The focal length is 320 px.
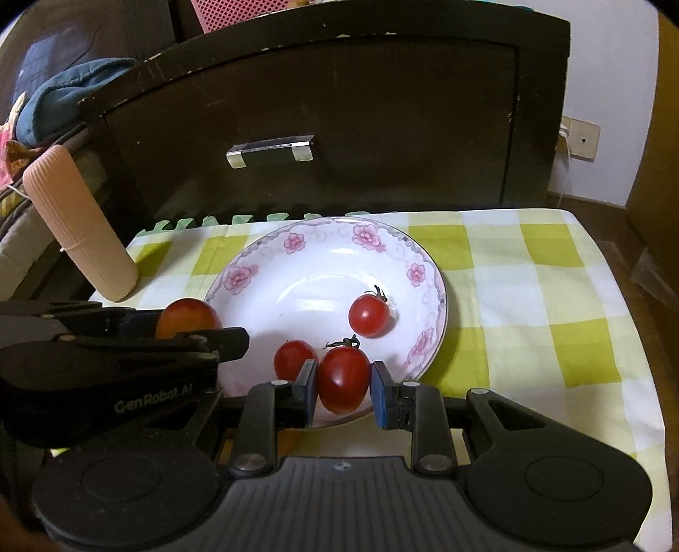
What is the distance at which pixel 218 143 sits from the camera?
0.281m

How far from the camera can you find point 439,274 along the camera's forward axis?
208mm

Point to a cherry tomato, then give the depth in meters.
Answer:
(344, 380), 0.129 meters

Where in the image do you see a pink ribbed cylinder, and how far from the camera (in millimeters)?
(81, 229), 218 millimeters

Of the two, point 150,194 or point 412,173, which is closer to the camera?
point 412,173

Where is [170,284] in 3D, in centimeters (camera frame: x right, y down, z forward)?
(-18.0, -1.1, 29.6)

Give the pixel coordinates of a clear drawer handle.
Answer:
(272, 149)

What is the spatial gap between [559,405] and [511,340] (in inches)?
2.33

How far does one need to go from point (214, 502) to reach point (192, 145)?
1.118 feet

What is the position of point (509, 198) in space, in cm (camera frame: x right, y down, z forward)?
(16.2, -9.3, 26.6)

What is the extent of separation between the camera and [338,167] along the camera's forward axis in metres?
0.285

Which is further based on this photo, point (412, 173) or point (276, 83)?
point (412, 173)

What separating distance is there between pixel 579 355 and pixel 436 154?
8.05 inches

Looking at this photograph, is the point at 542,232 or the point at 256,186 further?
the point at 256,186

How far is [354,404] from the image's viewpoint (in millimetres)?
131

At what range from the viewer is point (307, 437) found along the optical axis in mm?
186

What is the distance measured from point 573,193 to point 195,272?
0.787m

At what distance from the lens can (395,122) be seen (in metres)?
0.239

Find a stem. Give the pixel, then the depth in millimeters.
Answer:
(381,294), 231 millimeters

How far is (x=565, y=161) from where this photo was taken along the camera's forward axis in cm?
53.0

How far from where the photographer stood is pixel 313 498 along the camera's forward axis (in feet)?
0.153
